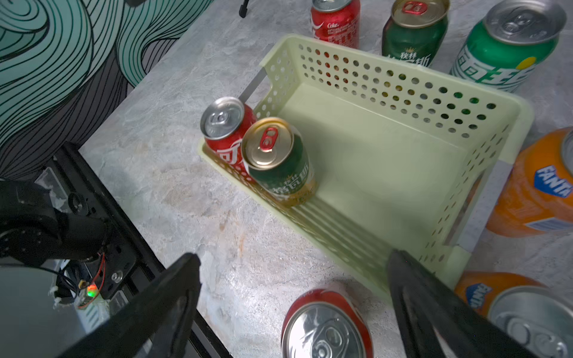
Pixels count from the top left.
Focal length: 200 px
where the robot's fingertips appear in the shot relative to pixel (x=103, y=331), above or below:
above
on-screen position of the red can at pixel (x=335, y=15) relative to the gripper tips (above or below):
above
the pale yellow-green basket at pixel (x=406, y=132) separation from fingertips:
27.9 cm
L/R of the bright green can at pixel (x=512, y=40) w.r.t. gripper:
right
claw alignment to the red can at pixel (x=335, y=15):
right by 5.6 cm and up by 14.6 cm
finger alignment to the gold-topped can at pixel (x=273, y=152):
left by 1.8 cm and up by 2.0 cm
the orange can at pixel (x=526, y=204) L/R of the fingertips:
right
